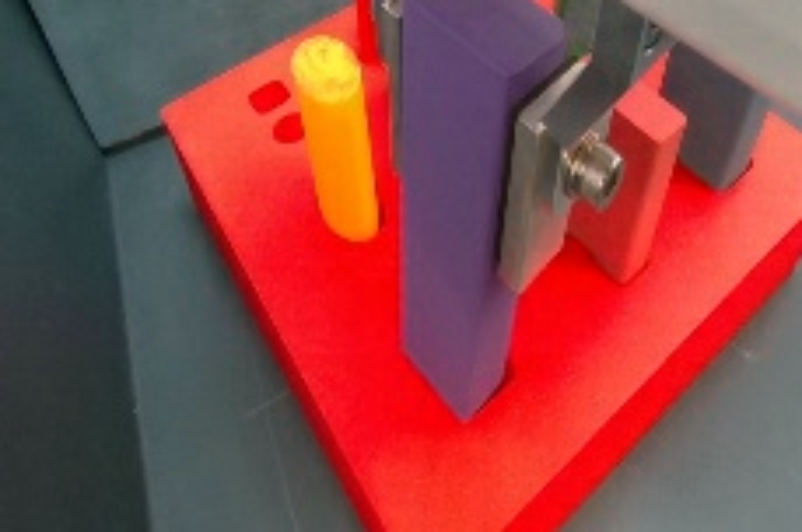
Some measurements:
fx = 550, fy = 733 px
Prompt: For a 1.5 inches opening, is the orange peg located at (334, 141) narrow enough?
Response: Yep

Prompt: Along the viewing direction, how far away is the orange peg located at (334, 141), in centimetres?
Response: 19.7 centimetres.

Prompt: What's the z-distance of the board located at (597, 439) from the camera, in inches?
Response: Estimated at 7.4 inches.

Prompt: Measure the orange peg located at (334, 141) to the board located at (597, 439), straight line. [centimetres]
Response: About 12.1 centimetres apart.

